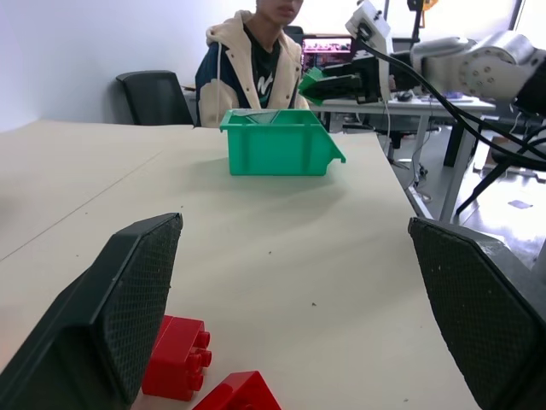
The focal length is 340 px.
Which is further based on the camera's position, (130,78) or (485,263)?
(130,78)

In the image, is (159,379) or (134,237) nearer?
(134,237)

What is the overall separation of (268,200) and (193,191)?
10.5 cm

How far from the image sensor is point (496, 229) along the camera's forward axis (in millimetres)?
1670

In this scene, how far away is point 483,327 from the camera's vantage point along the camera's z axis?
68 millimetres

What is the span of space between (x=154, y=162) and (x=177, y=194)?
0.148m

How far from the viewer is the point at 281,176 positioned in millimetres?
504

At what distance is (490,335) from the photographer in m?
0.066

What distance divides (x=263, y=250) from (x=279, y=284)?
5.1cm

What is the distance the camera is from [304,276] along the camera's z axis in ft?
0.949

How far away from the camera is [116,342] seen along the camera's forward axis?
0.061 meters

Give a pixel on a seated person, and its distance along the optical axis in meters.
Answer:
(252, 52), 0.971 meters

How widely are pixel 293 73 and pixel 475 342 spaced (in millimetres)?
1061

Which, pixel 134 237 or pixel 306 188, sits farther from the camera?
pixel 306 188

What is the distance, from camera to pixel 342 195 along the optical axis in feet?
1.453

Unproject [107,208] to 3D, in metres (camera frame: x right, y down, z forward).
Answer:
(-0.200, 0.003, 0.405)

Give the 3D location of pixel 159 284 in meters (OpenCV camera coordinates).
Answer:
(-0.028, 0.019, 0.082)

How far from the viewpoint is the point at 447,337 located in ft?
0.265
